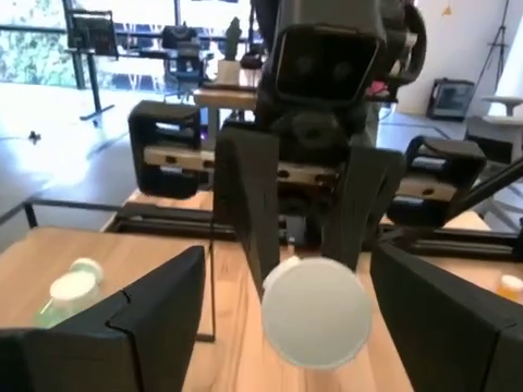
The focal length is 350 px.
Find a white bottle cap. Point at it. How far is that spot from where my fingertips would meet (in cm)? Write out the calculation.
Where the fingertips would meet: at (288, 261), depth ≈ 11.0 cm
White bottle cap: at (315, 303), depth ≈ 9.5 cm
Forward = object depth − fingertip depth = 9.5 − 11.0 = -1.5 cm
Right of the fingertips ≈ 0.6 cm
Down from the fingertips ≈ 0.9 cm
Distance = √(forward² + right² + down²) = √((-1.5)² + 0.6² + 0.9²) = 1.8 cm
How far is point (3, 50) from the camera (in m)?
4.144
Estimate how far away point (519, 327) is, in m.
0.058
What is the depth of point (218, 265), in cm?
57.5
